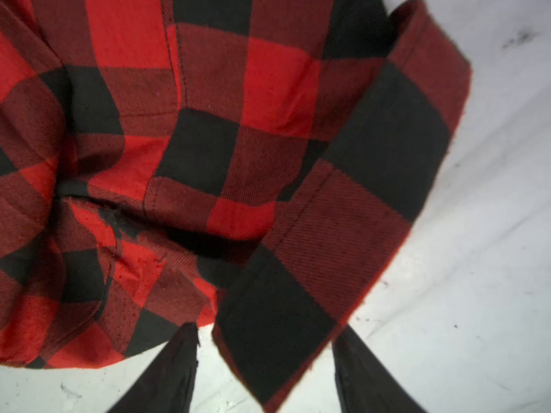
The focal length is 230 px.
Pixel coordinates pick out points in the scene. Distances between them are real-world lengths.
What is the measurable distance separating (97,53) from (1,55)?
51 millimetres

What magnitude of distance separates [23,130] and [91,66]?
52 millimetres

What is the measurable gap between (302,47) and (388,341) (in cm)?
17.1

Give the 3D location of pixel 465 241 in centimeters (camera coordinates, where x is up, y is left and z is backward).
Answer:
(-1.8, -10.5, -13.6)

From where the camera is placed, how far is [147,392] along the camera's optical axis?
60mm

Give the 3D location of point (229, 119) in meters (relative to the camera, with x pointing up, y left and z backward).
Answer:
(0.045, 0.026, -0.126)

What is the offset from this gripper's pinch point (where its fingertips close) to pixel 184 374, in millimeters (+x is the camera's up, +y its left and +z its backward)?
(-6, 25, 16)

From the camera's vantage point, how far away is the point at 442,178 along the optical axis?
5.15 inches

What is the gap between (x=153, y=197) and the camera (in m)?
0.127

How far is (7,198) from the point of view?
124 mm

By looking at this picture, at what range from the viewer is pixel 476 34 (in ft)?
0.380

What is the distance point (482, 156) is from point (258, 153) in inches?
4.61

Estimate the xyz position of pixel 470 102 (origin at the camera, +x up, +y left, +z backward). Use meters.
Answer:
(0.049, -0.098, -0.122)

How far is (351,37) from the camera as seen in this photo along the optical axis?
112mm

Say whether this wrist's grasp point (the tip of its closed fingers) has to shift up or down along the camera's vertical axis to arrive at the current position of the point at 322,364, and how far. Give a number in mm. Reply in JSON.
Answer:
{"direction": "down", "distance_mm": 56}

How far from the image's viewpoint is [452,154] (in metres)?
0.128

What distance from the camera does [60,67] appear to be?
126 mm

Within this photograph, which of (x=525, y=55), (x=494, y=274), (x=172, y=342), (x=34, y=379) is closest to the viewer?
(x=172, y=342)

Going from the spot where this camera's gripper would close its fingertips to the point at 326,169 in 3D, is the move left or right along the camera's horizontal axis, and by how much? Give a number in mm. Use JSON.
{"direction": "right", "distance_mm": 24}

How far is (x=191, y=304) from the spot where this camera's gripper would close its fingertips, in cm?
8.2

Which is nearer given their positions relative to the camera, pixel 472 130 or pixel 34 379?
pixel 472 130

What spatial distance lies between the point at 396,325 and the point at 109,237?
205 mm

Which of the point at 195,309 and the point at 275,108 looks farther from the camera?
the point at 195,309

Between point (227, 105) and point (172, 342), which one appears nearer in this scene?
point (172, 342)

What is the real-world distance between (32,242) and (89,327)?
0.233ft

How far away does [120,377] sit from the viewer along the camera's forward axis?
0.206 metres

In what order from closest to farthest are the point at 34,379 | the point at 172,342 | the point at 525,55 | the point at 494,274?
the point at 172,342
the point at 525,55
the point at 494,274
the point at 34,379
